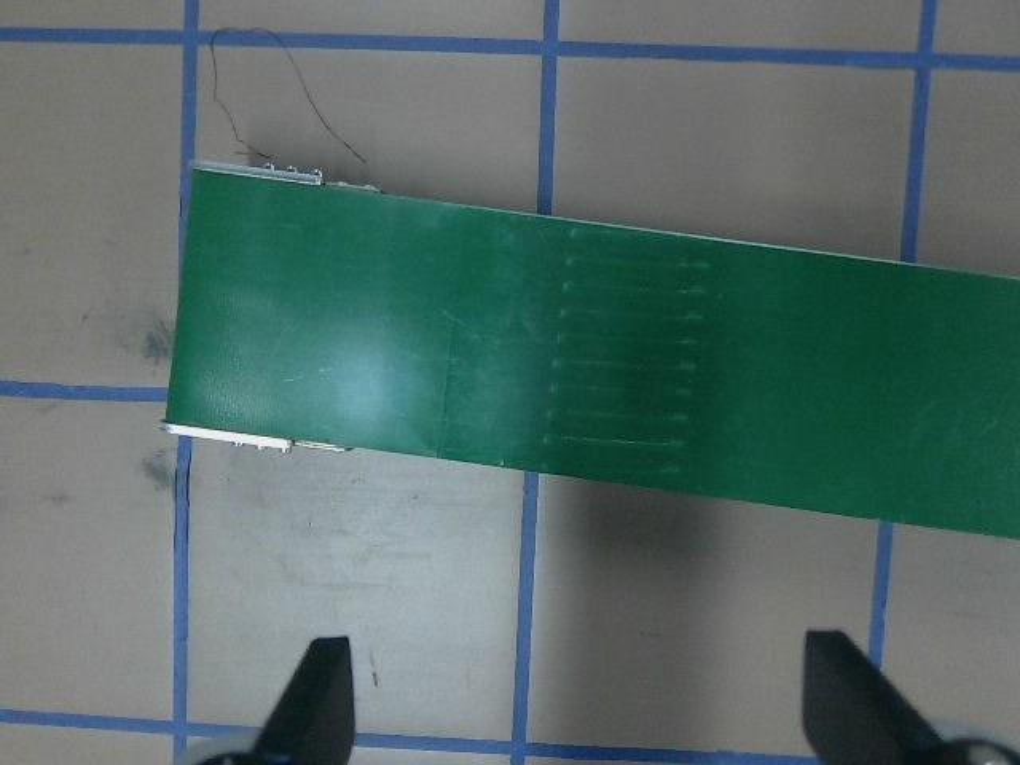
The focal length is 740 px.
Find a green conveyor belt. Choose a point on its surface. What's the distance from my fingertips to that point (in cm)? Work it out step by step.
Where the fingertips would meet: at (571, 649), depth ≈ 16.0 cm
Green conveyor belt: at (831, 383), depth ≈ 42.9 cm
Ahead = object depth - fingertip depth = 42.9 - 16.0 = 26.9 cm
Right of the fingertips ≈ 17.1 cm
Down from the fingertips ≈ -5.7 cm
Distance = sqrt(ahead^2 + right^2 + down^2) = sqrt(26.9^2 + 17.1^2 + (-5.7)^2) = 32.4 cm
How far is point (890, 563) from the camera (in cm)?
50.1
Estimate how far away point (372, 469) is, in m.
0.51
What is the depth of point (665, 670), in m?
0.51
